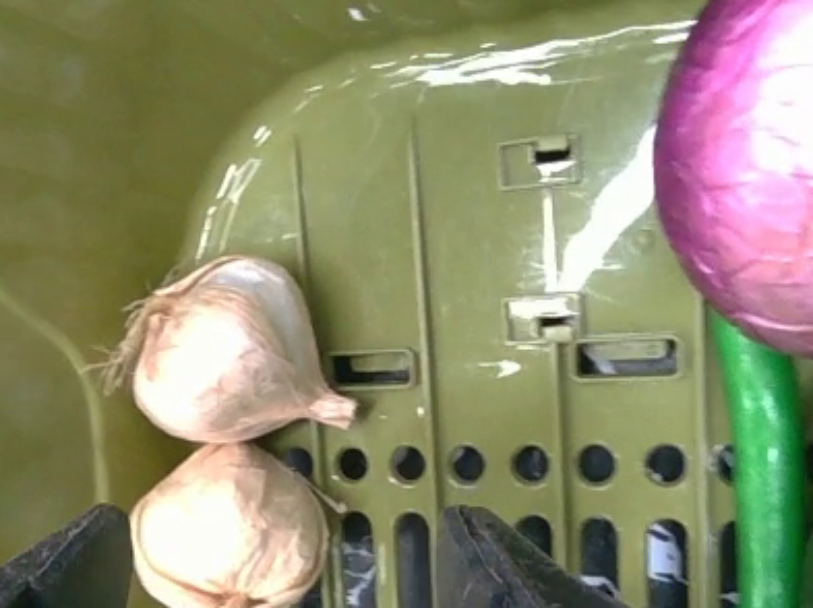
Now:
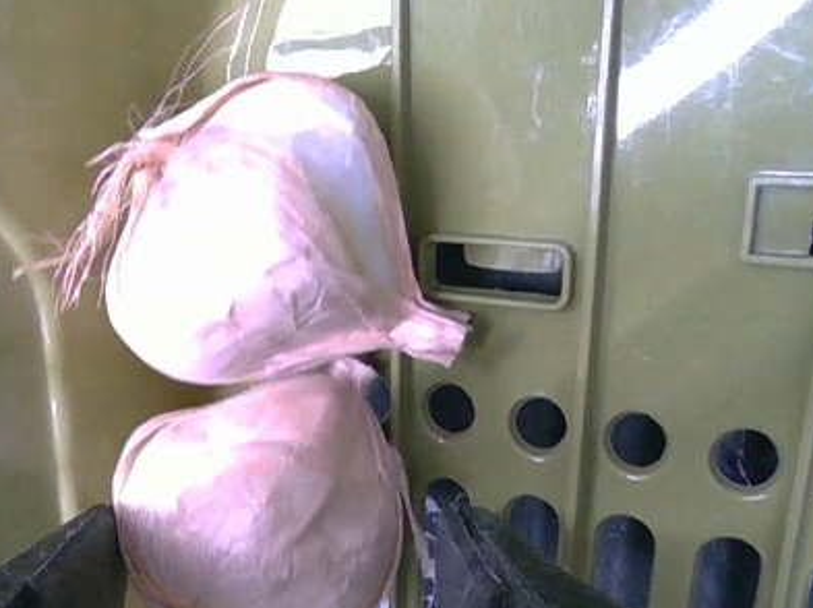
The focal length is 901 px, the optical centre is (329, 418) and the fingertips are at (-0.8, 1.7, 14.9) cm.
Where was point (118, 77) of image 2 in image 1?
[127, 268]
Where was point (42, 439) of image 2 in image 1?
[89, 490]
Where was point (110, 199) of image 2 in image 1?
[137, 329]
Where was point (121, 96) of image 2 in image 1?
[133, 275]
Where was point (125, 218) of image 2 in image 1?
[145, 341]
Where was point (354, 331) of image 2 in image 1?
[288, 404]
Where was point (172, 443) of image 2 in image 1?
[180, 478]
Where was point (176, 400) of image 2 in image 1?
[175, 464]
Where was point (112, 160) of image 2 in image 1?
[138, 307]
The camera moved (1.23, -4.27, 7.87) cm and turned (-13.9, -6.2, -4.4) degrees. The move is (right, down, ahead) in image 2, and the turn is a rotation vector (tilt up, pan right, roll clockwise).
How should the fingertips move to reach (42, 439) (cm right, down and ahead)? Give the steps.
In image 1: (89, 490)
Lens distortion: small
With the camera's turn undone = (89, 490) rotated by (13.9, 6.2, 4.4) degrees = (193, 256)
Disparity in y = 256 - 439 = -183 px
Pixels from centre = 256 - 418 = -162 px
Depth = (focal length * move down - pixels from centre * move ahead) / disparity = (901 * (-4.27) - (-162) * 7.87) / (-183) = (-3847.27 - (-1274.94)) / (-183) = -2572.33 / (-183) = 14.1 cm
Right of the camera = (x - centre x) * depth / focal length = (42 - 329) * 14.1 / 901 = -4.5 cm
Down from the camera = (y - centre y) * depth / focal length = (439 - 418) * 14.1 / 901 = 0.3 cm
From the fingertips = (right, down, depth) - fingertips = (-4.5, 0.3, 14.1) - (-0.8, 1.7, 14.9) = (-3.7, -1.4, -0.8) cm
Between the fingers? maybe
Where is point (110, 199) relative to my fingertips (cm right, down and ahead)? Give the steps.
In image 1: (137, 329)
Lens distortion: small
With the camera's turn undone = (137, 329) rotated by (13.9, 6.2, 4.4) degrees = (246, 90)
Disparity in x = 246 - 110 = 136 px
Pixels from centre = 246 - 329 = -83 px
Depth = (focal length * move right - pixels from centre * move ahead) / disparity = (901 * 1.23 - (-83) * 7.87) / 136 = (1108.23 - (-653.21)) / 136 = 1761.44 / 136 = 13.0 cm
Right of the camera = (x - centre x) * depth / focal length = (110 - 329) * 13.0 / 901 = -3.2 cm
Down from the camera = (y - centre y) * depth / focal length = (199 - 418) * 13.0 / 901 = -3.2 cm
From the fingertips = (right, down, depth) - fingertips = (-3.2, -3.2, 13.0) - (-0.8, 1.7, 14.9) = (-2.4, -4.9, -1.9) cm
Between the fingers? no
